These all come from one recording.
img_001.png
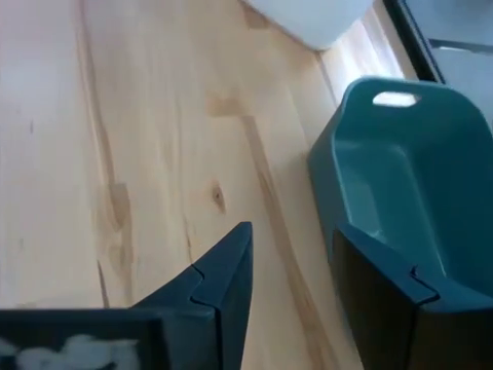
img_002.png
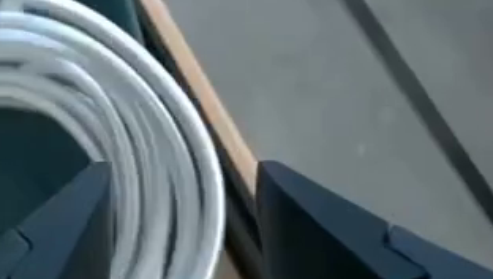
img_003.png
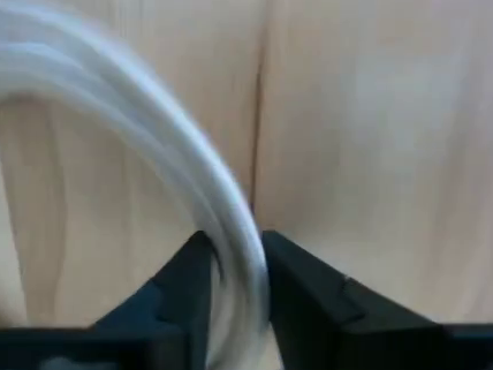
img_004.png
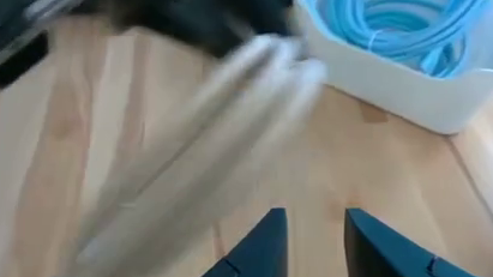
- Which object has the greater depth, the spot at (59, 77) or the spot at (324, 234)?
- the spot at (59, 77)
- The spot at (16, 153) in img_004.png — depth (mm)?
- about 335mm
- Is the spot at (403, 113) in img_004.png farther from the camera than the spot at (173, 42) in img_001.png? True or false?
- true
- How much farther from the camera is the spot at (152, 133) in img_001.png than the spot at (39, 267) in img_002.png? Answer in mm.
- 189mm
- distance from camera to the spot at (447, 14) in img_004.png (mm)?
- about 316mm
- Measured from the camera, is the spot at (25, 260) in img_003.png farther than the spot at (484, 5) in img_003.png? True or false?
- true
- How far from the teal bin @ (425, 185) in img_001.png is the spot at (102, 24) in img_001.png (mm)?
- about 313mm
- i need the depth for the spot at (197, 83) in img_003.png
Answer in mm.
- about 102mm
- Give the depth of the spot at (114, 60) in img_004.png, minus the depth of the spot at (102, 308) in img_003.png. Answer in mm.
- 290mm
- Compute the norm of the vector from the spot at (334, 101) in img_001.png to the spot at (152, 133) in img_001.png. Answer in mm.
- about 178mm
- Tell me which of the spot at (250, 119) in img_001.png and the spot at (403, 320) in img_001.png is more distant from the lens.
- the spot at (250, 119) in img_001.png
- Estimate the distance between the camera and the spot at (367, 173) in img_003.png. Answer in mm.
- about 106mm
